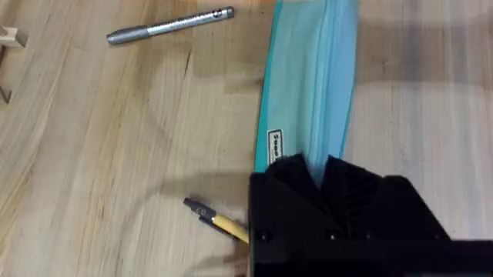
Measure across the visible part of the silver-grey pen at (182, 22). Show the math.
Physical size ≈ 14.2 cm
Endpoints: (107, 39), (233, 12)
Size in the image = √((233 − 107)² + (39 − 12)²) = 129 px
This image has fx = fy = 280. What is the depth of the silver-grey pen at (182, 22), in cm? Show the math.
Distance = focal length × physical size ÷ size in the image = 280 × 14.2 ÷ 129 = 30.8 cm
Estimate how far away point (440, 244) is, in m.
0.097
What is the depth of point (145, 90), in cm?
30.2
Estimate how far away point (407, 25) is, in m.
0.310
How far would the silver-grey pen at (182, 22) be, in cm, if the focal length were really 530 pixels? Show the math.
Distance = focal length × physical size ÷ size in the image = 530 × 14.2 ÷ 129 = 58.3 cm
